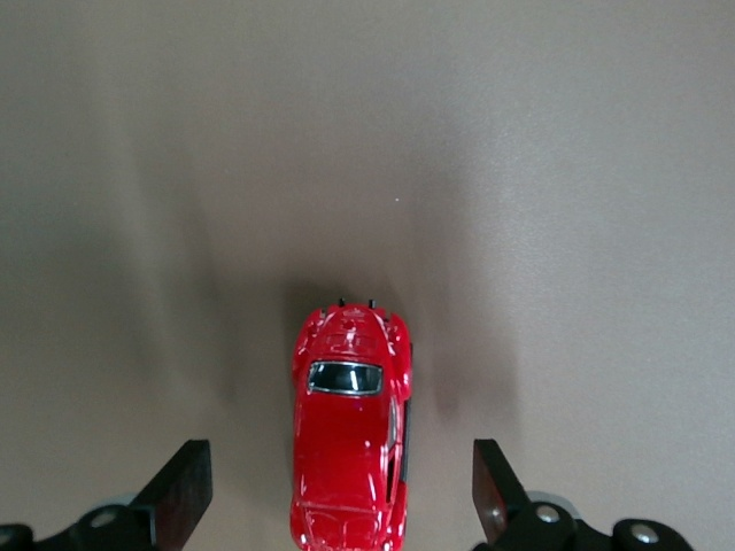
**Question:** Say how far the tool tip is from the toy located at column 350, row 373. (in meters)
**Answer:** 0.042 meters

